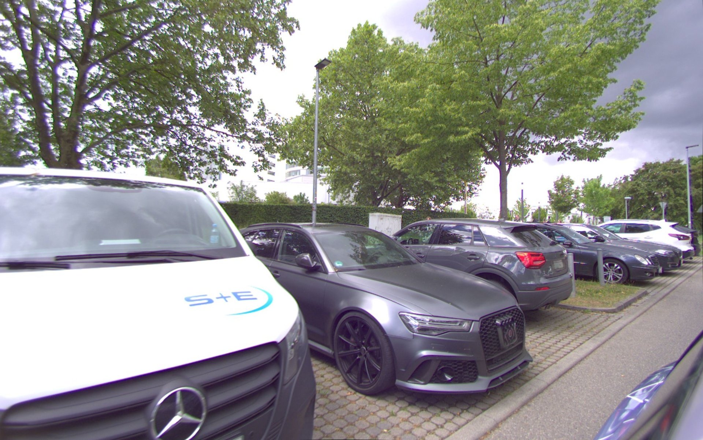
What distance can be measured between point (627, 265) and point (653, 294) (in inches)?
51.8

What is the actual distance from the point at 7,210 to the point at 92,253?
161 centimetres

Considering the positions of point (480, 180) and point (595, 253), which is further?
point (480, 180)

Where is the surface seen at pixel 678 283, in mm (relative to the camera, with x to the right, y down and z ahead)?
(7906, 1561, 8671)

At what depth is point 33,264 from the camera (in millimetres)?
1831

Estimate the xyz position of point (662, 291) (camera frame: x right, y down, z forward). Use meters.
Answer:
(6.72, 1.54, 7.74)

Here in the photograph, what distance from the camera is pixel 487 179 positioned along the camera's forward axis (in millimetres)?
33729

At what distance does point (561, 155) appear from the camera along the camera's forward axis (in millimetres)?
8994

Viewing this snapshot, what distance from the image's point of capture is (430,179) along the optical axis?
804 inches

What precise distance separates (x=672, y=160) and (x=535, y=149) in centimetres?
5213

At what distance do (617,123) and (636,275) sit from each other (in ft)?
12.5

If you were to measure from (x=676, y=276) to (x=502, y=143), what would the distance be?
616 cm

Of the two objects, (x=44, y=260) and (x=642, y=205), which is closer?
(x=44, y=260)

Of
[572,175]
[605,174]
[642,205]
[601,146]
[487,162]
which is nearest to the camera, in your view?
[601,146]

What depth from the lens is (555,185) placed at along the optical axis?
98.6 ft

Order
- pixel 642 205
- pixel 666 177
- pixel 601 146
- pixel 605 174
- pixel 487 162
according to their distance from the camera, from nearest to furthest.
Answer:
pixel 601 146
pixel 487 162
pixel 605 174
pixel 666 177
pixel 642 205

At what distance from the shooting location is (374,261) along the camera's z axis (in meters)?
4.66

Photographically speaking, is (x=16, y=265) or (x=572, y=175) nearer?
(x=16, y=265)

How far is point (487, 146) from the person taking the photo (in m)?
9.29

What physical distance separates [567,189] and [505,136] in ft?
84.4

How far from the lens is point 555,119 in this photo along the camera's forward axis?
7064 millimetres

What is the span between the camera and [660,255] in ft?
28.7

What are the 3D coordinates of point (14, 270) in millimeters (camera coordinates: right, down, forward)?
(-1636, 260, 1790)
